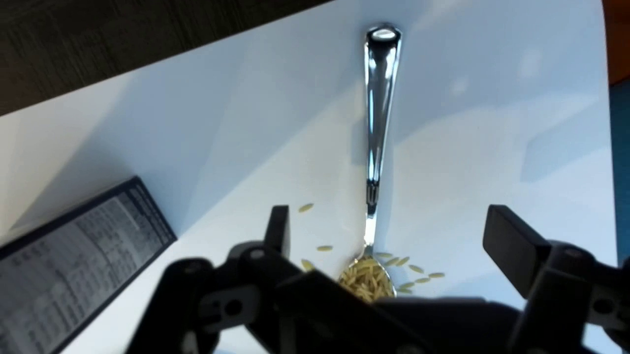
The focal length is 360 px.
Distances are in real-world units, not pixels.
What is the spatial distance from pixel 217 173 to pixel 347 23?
0.102 m

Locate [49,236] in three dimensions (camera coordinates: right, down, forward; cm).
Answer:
(-10.3, 2.3, 13.8)

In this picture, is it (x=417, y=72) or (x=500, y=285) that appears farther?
(x=500, y=285)

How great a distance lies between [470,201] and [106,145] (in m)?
0.198

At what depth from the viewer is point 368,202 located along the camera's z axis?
0.636 feet

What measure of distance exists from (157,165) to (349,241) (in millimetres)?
114

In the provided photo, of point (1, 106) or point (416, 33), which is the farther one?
point (1, 106)

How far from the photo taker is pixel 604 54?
16.4 cm

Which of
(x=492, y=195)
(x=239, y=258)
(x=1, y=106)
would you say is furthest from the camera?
(x=1, y=106)

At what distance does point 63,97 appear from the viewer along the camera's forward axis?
19.1cm

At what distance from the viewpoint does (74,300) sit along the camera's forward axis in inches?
5.39

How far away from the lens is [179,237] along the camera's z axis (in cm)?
21.1

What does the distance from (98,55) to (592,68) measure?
90.5 centimetres

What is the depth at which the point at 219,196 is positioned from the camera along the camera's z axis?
0.201 metres

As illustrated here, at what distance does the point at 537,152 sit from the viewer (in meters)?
0.179

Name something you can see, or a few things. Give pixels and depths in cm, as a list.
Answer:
- silver spoon [379, 98]: 17.6 cm

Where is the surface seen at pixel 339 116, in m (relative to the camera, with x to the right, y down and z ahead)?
(0.011, -0.031, 0.182)

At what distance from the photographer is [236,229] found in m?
0.207
